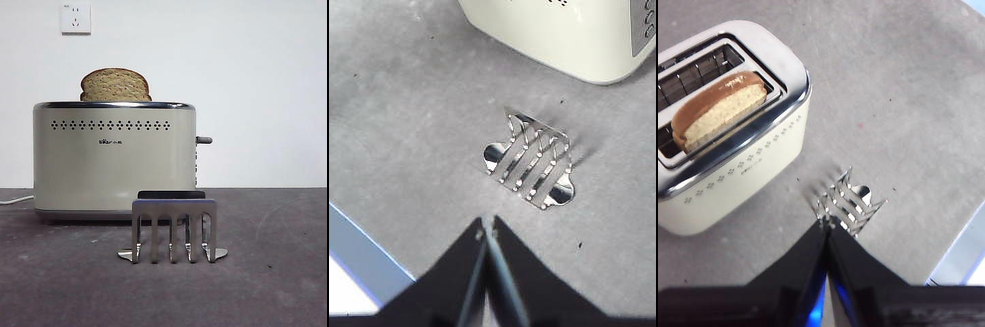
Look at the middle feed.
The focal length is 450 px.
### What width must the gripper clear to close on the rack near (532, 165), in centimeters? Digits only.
9.7

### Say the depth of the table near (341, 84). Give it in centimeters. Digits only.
62.7

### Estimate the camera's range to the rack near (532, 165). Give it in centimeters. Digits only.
48.9

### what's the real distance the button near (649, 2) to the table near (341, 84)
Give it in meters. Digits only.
0.416

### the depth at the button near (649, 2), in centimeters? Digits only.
40.8

